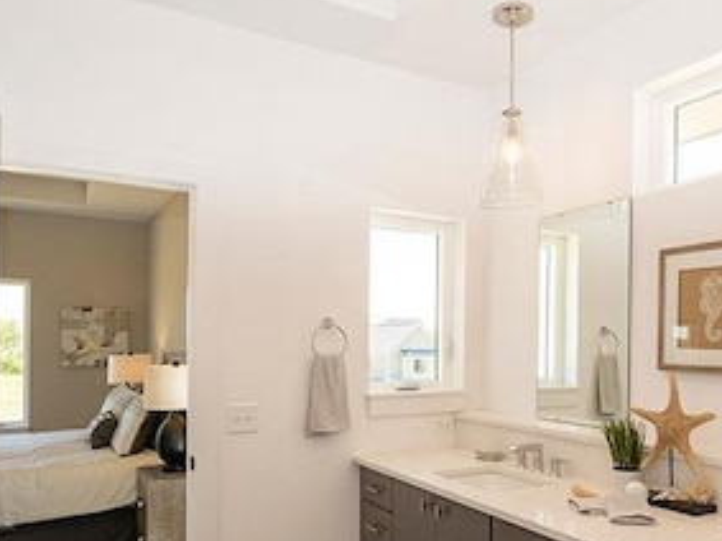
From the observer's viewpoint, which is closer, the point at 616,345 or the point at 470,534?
the point at 470,534

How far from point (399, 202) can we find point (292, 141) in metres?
0.57

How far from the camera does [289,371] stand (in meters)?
2.91

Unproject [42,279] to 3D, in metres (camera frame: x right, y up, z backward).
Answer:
(-3.18, -0.16, -7.19)

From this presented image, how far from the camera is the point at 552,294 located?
2.89 m

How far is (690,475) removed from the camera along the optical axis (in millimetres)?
2030

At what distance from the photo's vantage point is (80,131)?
8.78 ft

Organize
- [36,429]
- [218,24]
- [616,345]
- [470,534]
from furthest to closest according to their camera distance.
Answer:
1. [36,429]
2. [218,24]
3. [616,345]
4. [470,534]

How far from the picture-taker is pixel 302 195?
3029 millimetres

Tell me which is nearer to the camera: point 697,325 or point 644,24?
point 697,325

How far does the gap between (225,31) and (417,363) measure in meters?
1.70

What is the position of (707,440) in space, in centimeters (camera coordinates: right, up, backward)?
(119, -58, -206)

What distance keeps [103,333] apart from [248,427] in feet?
16.7

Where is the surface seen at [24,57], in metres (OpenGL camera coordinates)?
(-1.18, 0.73, -2.66)

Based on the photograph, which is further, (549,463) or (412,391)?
(412,391)

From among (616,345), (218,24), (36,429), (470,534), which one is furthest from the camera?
(36,429)

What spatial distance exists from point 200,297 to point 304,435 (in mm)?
745

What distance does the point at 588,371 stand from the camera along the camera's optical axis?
2.63 metres

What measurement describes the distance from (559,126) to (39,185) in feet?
16.2

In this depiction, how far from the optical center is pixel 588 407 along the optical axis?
102 inches

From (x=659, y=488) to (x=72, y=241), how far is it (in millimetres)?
6693

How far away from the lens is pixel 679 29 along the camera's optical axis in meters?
2.39

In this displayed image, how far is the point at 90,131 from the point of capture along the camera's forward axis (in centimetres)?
269
